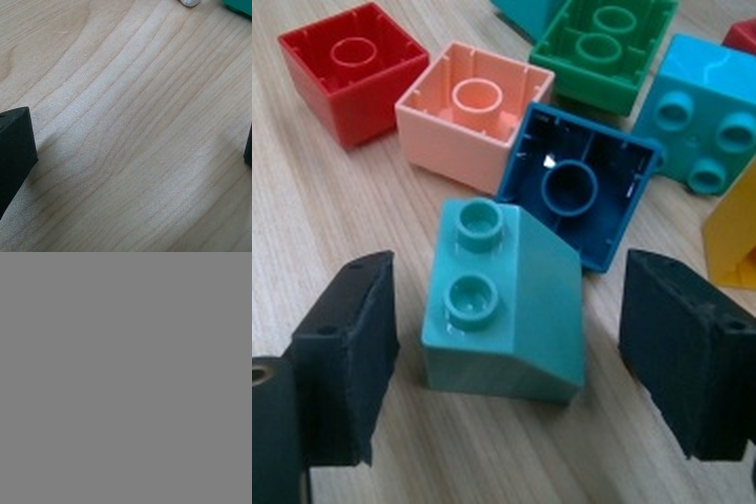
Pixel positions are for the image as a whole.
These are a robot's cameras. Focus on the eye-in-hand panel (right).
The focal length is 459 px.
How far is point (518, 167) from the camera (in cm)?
11.1
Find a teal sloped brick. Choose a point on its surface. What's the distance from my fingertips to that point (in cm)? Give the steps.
Where the fingertips would meet: at (508, 279), depth ~ 11.2 cm
Teal sloped brick: at (505, 305), depth ~ 8.1 cm
Ahead = object depth - fingertip depth = 8.1 - 11.2 = -3.1 cm
Right of the fingertips ~ -0.3 cm
Down from the fingertips ~ 0.3 cm
Straight-line distance = sqrt(ahead**2 + right**2 + down**2) = sqrt((-3.1)**2 + (-0.3)**2 + 0.3**2) = 3.1 cm
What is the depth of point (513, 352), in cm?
7.8
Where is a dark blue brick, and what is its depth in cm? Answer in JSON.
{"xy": [574, 183], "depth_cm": 11.3}
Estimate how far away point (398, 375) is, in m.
0.104
